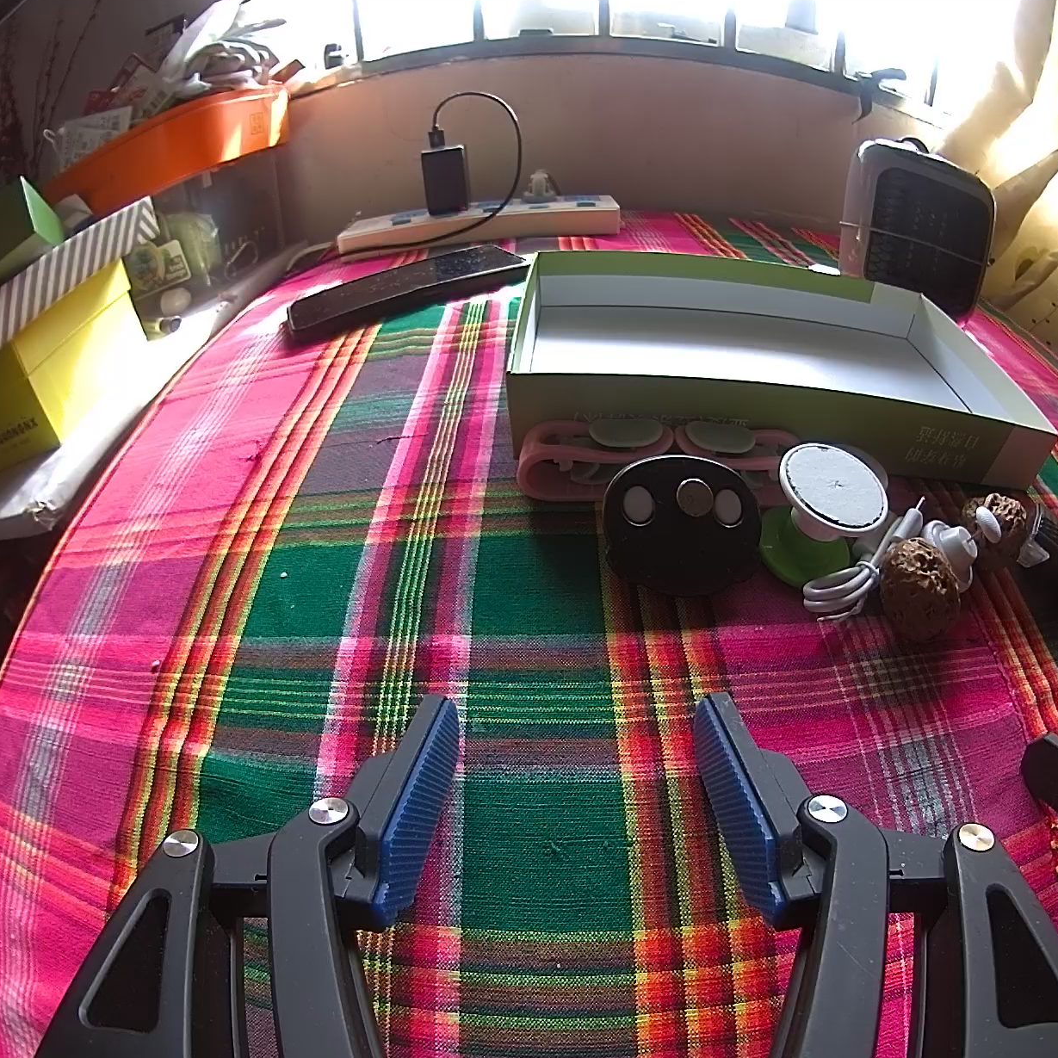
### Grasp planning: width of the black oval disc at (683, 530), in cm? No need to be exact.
4 centimeters.

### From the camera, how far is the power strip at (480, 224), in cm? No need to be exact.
38 centimeters.

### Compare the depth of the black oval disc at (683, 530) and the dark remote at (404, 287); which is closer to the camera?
The black oval disc.

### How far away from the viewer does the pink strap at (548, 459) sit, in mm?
165 millimeters.

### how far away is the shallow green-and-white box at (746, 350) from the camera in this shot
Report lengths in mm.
243 millimeters.

